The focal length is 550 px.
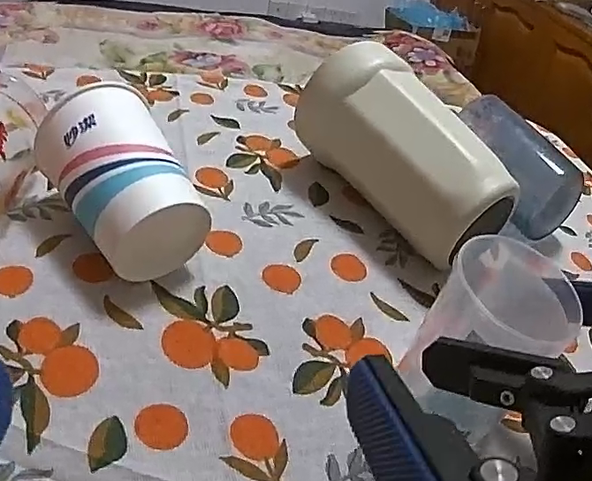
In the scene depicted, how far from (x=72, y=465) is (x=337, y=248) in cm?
18.9

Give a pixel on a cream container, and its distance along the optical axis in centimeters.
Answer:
(399, 162), 29.8 centimeters

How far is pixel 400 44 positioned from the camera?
1476mm

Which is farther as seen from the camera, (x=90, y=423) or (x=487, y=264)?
(x=487, y=264)

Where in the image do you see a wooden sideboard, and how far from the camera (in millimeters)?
[584,57], 1513 millimeters

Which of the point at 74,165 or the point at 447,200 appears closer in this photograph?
the point at 74,165

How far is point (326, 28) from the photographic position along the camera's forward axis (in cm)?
152.7

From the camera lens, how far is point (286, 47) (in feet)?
4.325

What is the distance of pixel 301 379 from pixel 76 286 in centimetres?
11.3

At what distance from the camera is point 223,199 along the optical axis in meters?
0.321

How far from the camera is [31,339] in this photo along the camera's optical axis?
0.210 m

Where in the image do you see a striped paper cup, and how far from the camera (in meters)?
(120, 188), 0.227 meters

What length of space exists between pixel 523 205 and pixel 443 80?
1079 millimetres

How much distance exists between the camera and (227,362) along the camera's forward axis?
23.1cm

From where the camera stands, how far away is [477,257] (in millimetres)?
209

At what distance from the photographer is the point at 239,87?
44.8 cm

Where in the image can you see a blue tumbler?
(527, 171)

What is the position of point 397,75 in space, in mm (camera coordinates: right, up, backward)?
(65, 100, -322)

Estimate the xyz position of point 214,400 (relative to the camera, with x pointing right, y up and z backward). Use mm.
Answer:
(-32, -66, -215)

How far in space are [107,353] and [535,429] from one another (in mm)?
169

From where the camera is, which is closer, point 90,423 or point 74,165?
point 90,423
